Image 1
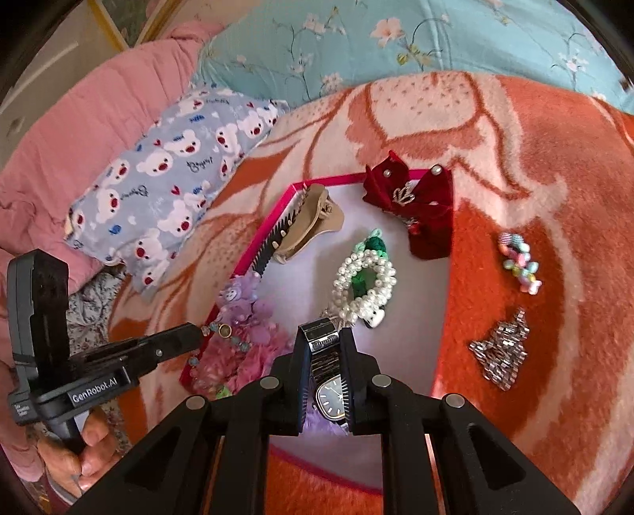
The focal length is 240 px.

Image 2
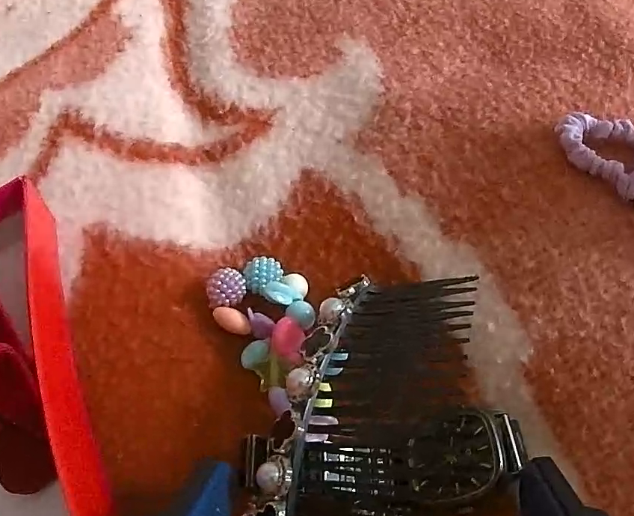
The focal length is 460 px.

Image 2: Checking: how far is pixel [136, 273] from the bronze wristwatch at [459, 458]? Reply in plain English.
Measured in 3D, the distance from pixel [136, 273] to the bronze wristwatch at [459, 458] is 0.12 metres.

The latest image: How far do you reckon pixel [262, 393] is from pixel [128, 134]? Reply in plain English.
The 3D distance between pixel [262, 393] and pixel [128, 134] comes to 0.13 metres.

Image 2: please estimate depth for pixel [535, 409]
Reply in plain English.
The camera is separated from pixel [535, 409] by 0.12 metres.

